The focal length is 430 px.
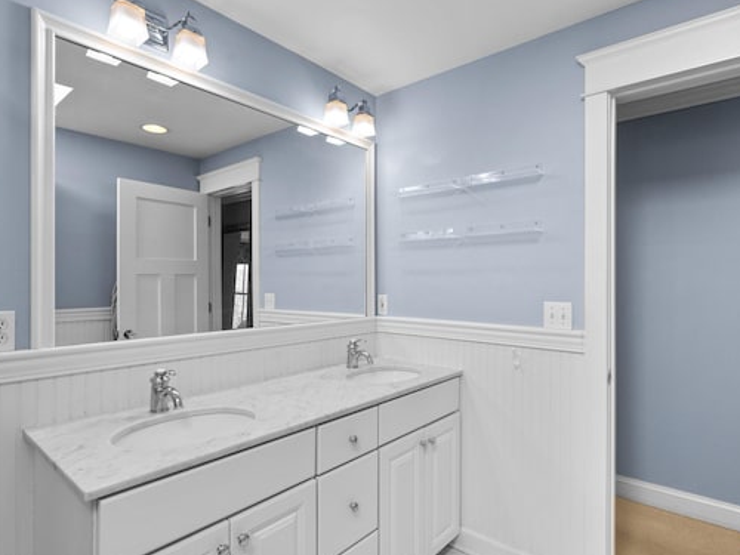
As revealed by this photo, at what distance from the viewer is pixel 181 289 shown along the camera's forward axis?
1696mm

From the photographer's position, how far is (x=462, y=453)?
2.13 metres

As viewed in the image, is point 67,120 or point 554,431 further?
point 554,431

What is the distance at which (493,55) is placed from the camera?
207cm

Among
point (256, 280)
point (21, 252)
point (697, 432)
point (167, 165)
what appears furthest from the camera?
point (697, 432)

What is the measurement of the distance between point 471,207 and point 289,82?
1058 millimetres

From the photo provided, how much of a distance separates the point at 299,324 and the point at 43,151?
46.2 inches

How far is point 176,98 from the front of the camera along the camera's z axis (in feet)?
5.44

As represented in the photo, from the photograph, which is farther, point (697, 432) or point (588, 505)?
point (697, 432)

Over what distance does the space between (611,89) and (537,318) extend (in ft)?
3.23

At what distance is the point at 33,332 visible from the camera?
4.24 ft

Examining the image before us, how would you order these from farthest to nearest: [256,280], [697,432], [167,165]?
[697,432] > [256,280] > [167,165]

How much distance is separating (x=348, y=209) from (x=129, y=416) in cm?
146

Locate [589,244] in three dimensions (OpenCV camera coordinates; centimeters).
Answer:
(91, -13, 176)

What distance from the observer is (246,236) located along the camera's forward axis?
1978mm

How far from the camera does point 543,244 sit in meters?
1.90

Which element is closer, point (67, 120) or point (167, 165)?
point (67, 120)

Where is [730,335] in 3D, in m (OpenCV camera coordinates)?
(1.94, 0.31, 2.28)

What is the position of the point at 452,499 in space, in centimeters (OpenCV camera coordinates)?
(39, 105, 205)

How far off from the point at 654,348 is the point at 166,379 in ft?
8.54

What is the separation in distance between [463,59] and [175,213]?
60.3 inches

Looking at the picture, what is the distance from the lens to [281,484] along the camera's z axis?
1296 mm

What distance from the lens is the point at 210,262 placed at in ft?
6.04
